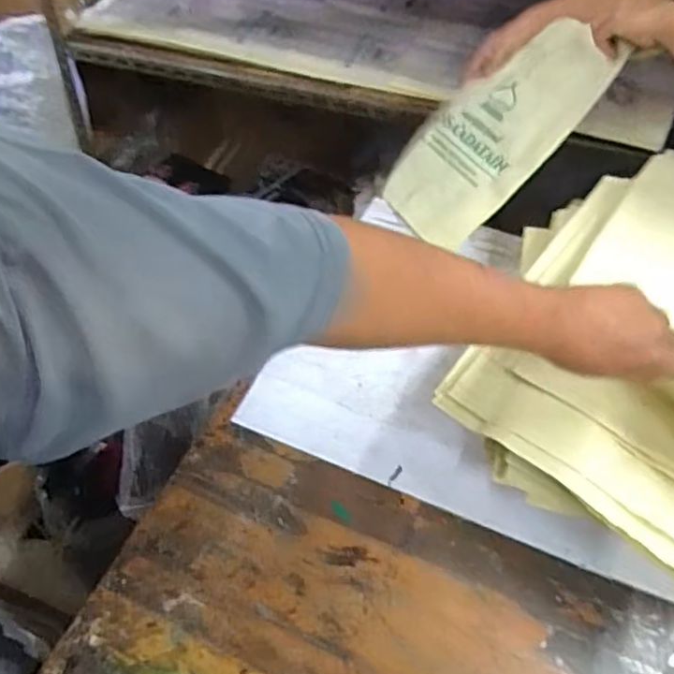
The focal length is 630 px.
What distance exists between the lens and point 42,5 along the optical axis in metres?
1.54

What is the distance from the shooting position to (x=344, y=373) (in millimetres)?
792

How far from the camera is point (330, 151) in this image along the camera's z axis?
1.61m

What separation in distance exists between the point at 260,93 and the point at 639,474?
1235 millimetres

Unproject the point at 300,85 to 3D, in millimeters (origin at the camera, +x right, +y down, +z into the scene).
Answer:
(-84, -585, 1471)

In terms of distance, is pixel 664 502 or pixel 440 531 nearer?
pixel 664 502

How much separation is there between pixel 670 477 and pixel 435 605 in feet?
0.84

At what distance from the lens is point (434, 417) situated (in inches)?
29.73

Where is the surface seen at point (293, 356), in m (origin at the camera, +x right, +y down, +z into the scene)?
(-0.056, 0.025, 0.803)

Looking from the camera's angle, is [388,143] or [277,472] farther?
[388,143]

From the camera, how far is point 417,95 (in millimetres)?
1423

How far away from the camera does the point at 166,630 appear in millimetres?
606

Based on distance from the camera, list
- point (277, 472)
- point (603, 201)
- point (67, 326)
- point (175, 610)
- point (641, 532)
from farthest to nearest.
point (603, 201)
point (277, 472)
point (175, 610)
point (641, 532)
point (67, 326)

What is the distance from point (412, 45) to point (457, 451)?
1197 millimetres

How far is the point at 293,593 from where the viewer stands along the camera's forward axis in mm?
631

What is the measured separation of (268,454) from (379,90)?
1012 mm

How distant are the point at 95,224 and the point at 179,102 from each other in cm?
148.7

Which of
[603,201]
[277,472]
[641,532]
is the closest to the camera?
[641,532]

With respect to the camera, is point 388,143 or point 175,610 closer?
point 175,610

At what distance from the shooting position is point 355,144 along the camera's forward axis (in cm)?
157.4

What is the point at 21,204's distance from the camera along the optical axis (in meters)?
0.22

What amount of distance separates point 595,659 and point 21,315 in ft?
2.00

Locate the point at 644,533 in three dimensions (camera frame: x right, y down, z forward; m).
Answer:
(0.272, 0.173, 0.554)
